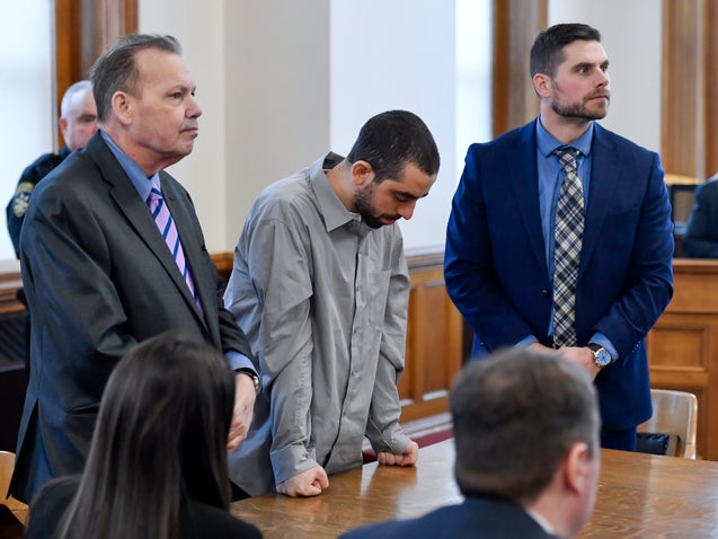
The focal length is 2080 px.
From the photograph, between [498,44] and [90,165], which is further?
[498,44]

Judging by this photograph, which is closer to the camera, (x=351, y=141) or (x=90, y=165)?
(x=90, y=165)

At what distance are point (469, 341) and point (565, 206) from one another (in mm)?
6613

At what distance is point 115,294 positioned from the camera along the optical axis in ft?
13.7

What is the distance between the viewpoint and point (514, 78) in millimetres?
13205

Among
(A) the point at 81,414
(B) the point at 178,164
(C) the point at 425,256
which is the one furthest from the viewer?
(C) the point at 425,256

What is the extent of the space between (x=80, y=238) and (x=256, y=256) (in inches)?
23.1

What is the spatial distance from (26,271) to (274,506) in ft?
2.37

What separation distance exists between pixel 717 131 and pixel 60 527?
12.5 meters

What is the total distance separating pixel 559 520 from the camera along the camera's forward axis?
2500 millimetres

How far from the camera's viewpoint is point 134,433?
115 inches

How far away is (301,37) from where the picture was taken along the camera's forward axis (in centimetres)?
983

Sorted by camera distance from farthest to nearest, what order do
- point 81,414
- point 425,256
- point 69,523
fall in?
point 425,256 > point 81,414 > point 69,523

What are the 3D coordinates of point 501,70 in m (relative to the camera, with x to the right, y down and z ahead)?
(0.91, -1.27, 13.27)

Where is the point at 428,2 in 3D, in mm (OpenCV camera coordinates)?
(367, -1401, 10916)

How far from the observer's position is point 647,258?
594 cm

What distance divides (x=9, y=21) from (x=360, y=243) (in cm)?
426

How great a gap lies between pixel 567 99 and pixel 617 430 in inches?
37.0

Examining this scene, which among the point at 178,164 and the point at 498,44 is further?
the point at 498,44

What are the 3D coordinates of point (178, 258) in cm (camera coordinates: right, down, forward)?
(-40, -2, 457)

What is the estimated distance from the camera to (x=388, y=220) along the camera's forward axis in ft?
15.6

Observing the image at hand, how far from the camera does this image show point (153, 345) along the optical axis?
10.0 ft

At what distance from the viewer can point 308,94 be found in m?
9.85
